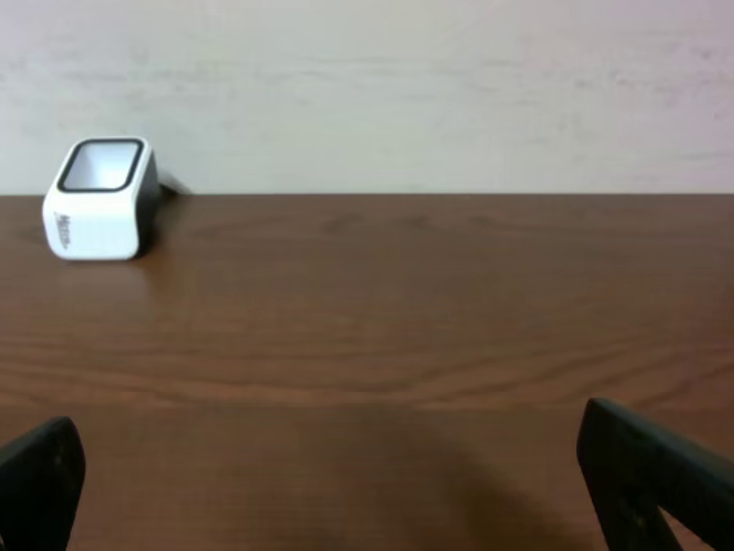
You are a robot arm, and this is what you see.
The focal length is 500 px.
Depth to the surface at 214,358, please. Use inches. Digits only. 13.8
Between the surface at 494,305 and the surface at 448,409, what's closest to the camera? surface at 448,409
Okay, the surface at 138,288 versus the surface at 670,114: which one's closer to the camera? surface at 138,288
